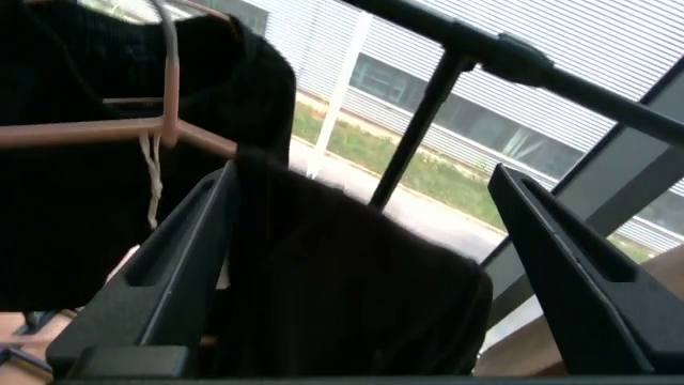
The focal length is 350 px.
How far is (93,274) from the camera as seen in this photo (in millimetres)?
514

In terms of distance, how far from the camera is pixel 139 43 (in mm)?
386

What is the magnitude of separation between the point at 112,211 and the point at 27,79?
0.196 meters

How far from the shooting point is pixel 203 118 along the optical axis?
432mm

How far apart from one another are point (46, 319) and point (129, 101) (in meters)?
1.022

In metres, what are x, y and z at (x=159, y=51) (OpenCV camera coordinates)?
(-0.205, -0.165, 0.396)

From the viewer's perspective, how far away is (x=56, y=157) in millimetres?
396

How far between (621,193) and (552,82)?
22.56 inches

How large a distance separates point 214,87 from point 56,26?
16.1cm

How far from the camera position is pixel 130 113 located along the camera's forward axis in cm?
38.9

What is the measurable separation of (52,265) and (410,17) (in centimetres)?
55.2

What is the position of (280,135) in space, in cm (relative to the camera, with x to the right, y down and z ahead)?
(-8.4, -8.8, 51.9)

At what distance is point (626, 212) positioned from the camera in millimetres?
673

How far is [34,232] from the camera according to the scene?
1.434 feet

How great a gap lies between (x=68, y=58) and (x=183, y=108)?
0.112 metres

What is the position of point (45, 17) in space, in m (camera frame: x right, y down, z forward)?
(-0.281, -0.171, 0.329)

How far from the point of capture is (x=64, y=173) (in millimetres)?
412

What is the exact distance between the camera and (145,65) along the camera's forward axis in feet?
1.294
